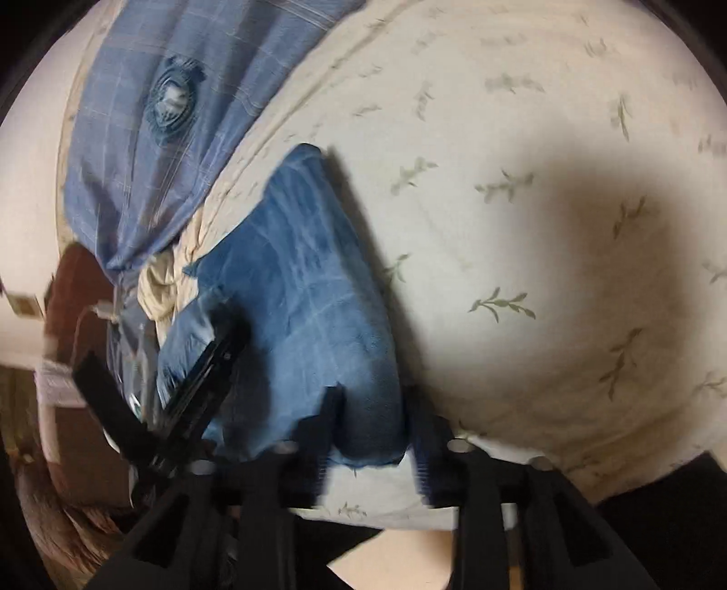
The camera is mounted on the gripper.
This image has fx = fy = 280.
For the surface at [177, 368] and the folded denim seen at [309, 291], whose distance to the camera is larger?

surface at [177, 368]

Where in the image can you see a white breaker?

No white breaker in this image

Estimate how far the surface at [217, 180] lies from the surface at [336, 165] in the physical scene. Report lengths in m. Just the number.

0.319

